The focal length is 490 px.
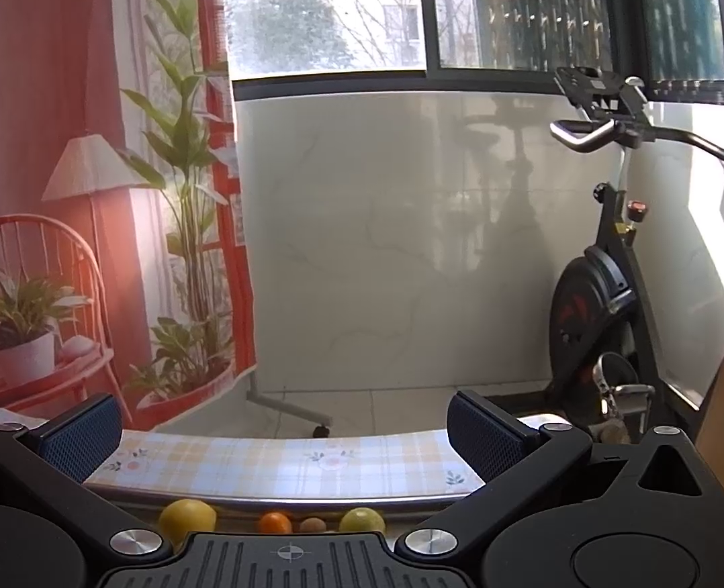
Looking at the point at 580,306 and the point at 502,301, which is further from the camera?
the point at 502,301

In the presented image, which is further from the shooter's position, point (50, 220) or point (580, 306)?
point (580, 306)

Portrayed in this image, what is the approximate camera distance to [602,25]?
149.5 centimetres

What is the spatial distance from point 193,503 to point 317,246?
1.13 metres

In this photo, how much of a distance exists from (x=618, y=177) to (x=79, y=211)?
123.8 centimetres

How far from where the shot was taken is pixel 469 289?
1620 mm

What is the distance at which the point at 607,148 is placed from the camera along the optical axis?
1.46 meters

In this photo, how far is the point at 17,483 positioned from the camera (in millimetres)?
60

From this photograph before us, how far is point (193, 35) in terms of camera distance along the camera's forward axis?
109.2cm

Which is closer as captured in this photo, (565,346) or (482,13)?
(565,346)

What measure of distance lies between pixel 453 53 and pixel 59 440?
168.7cm

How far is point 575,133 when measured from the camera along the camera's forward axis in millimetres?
939

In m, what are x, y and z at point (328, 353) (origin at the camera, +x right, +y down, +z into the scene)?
(-0.110, 0.195, 1.646)

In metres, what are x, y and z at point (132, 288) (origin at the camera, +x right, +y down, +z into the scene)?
(-0.516, -0.010, 1.053)

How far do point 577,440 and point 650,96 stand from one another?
1743 mm

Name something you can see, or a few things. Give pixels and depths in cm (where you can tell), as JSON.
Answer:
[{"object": "brownish fruit", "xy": [312, 524]}, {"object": "yellow checked cloth", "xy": [281, 462], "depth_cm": 62.8}, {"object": "yellow fruit", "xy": [185, 514], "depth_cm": 45.8}, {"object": "small orange fruit", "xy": [273, 521], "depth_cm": 47.9}, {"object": "yellow-green fruit", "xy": [361, 519], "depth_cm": 47.2}]

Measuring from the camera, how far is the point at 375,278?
158.7 centimetres

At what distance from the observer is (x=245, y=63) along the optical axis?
1490 mm
